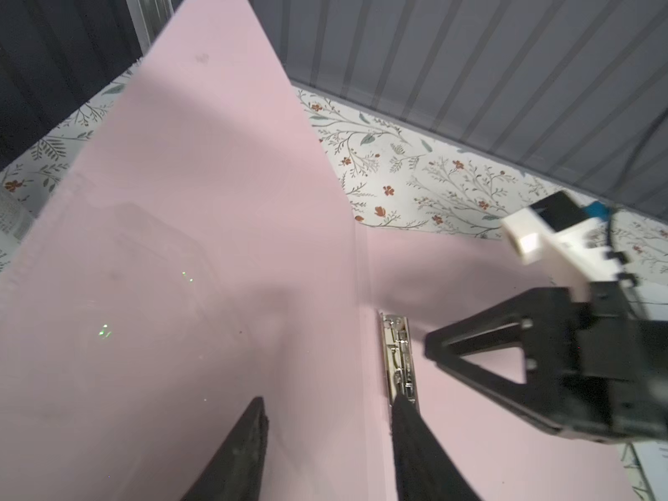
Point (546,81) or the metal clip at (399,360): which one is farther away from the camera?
point (546,81)
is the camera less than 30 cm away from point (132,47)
No
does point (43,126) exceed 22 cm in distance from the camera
Yes
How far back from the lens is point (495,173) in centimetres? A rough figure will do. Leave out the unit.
46
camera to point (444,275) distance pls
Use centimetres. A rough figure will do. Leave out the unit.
33
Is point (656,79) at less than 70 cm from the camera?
Yes
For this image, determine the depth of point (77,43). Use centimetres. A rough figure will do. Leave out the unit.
36
